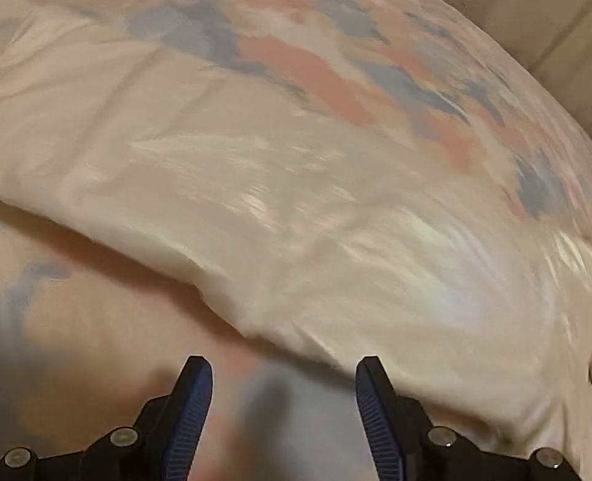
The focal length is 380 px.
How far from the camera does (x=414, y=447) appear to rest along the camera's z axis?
6.7 cm

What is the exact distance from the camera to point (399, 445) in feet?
0.226

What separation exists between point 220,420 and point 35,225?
119 mm

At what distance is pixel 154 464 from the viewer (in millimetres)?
62

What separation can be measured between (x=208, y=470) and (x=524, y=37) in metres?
1.787

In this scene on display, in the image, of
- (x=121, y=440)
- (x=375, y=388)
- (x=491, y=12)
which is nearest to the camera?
(x=121, y=440)

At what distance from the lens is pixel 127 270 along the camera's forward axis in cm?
15.2

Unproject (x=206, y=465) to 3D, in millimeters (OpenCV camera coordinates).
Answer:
(-35, 86, 125)

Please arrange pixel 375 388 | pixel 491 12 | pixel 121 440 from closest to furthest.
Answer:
pixel 121 440 < pixel 375 388 < pixel 491 12

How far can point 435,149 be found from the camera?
348 millimetres

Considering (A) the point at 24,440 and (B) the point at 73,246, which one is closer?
(A) the point at 24,440

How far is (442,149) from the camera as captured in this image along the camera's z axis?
14.05 inches

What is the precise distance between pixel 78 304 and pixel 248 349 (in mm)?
75

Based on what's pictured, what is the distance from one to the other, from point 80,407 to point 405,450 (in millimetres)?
117

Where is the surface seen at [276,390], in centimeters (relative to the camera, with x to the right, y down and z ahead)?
(-0.8, 6.4, 15.2)

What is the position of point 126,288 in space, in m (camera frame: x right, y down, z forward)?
(-0.072, 0.020, 0.148)

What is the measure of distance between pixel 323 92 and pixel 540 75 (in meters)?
1.581

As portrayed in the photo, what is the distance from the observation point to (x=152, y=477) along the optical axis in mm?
59

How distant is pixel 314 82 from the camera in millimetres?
301

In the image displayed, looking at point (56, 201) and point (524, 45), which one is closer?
point (56, 201)

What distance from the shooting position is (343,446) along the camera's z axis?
0.151m

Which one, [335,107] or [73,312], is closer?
[73,312]

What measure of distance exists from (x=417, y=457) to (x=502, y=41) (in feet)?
5.761
